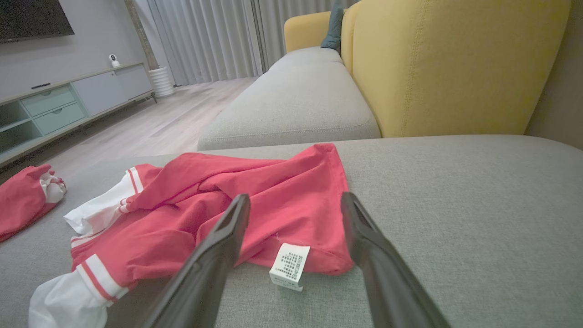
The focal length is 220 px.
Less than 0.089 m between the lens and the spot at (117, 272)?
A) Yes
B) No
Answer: B) No
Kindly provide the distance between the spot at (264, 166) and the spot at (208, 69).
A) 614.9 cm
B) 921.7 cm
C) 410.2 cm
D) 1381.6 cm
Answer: C) 410.2 cm
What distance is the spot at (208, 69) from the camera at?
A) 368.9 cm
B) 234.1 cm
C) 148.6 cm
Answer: A) 368.9 cm
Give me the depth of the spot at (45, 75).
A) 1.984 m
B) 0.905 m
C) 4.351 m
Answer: A) 1.984 m
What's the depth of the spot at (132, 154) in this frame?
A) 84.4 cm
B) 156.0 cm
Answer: B) 156.0 cm
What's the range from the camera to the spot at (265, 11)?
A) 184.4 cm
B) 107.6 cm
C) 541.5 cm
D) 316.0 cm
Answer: D) 316.0 cm
